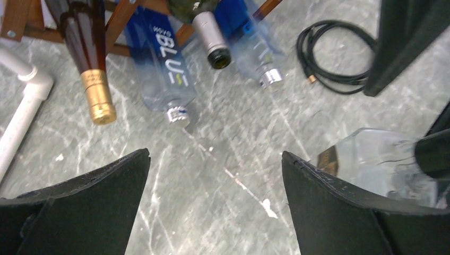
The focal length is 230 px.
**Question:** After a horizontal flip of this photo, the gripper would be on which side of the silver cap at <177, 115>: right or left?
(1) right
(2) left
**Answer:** 2

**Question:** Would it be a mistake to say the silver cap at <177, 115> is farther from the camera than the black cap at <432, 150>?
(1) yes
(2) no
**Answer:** 2

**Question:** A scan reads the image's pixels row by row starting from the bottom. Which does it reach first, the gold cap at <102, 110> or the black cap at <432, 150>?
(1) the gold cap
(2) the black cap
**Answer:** 2

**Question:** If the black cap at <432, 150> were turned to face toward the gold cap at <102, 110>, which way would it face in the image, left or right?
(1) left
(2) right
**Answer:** 1

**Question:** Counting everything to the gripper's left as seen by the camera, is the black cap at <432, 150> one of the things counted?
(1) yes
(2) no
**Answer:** 2

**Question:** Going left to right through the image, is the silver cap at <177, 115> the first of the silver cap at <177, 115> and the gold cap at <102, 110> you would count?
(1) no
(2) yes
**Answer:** 1

